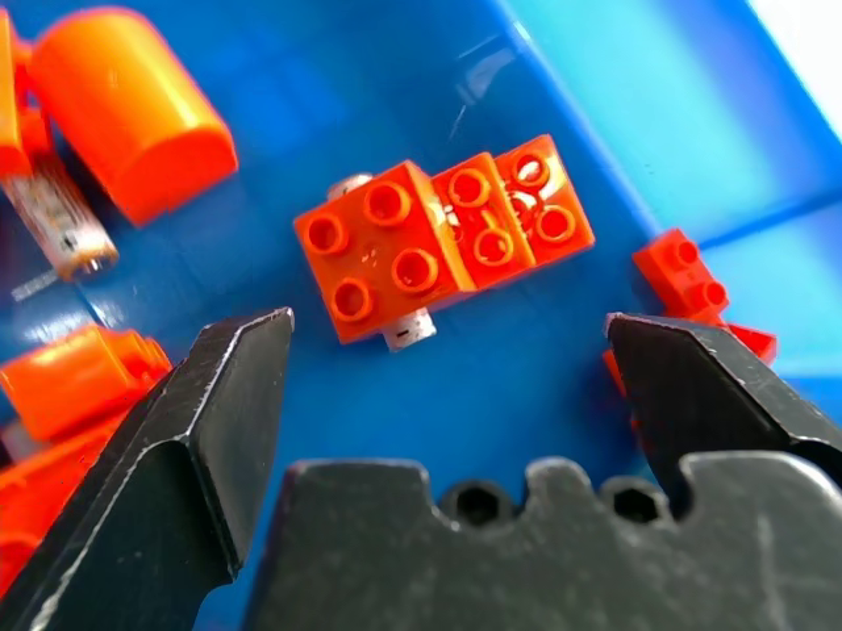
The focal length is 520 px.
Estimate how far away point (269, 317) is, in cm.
10.0
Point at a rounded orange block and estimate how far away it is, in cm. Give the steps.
Position in the image: (124, 101)
Edge pixels: (75, 148), (183, 69)
Size in the image = √((183 - 75)² + (148 - 69)²) = 134 px
Physical size ≈ 3.1 cm
Depth = focal length · physical size / size in the image = 520 · 3.1 / 134 = 12.0 cm
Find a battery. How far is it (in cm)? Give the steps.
Position in the image: (76, 246)
Edge pixels: (34, 237), (85, 204)
Size in the image = √((85 - 34)² + (237 - 204)²) = 61 px
Physical size ≈ 1.4 cm
Depth = focal length · physical size / size in the image = 520 · 1.4 / 61 = 11.9 cm
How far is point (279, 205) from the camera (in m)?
0.15
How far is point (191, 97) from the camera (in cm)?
11.8
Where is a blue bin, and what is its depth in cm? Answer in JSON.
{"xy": [401, 95], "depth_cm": 15.6}
